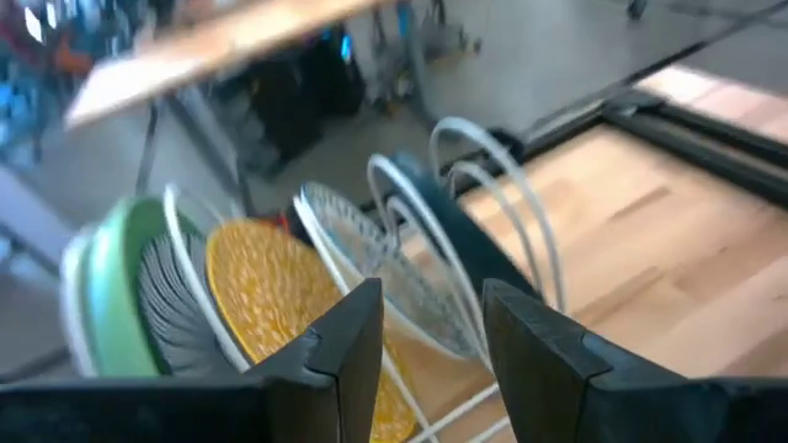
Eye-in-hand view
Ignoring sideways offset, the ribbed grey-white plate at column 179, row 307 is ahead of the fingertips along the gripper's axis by 0.106 metres.
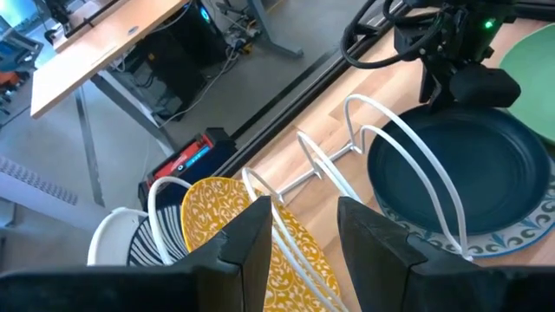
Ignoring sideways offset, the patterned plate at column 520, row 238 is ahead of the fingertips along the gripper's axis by 0.152 metres.
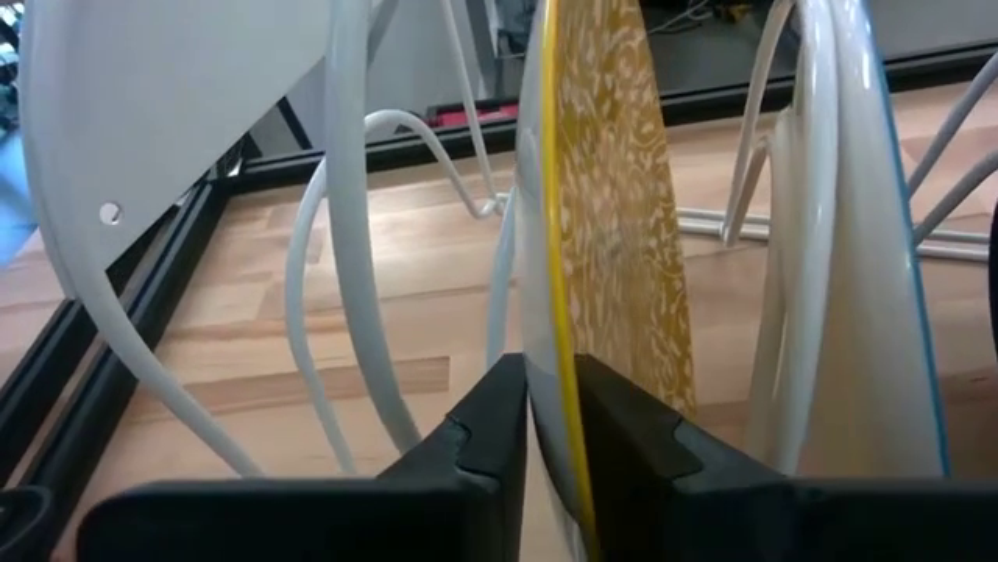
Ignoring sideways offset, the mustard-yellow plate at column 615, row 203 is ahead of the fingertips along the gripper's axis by 0.049 metres.
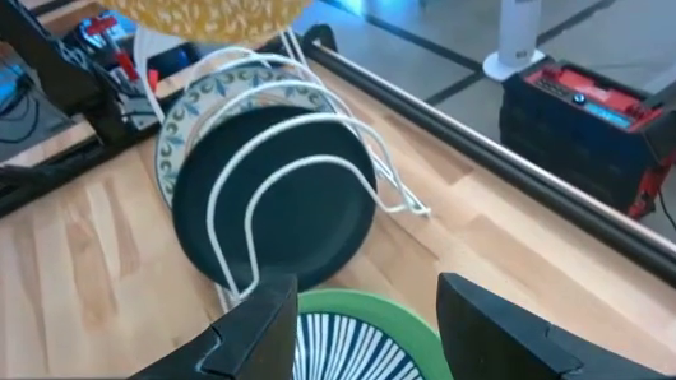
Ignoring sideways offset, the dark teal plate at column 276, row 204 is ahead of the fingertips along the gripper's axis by 0.268 metres.
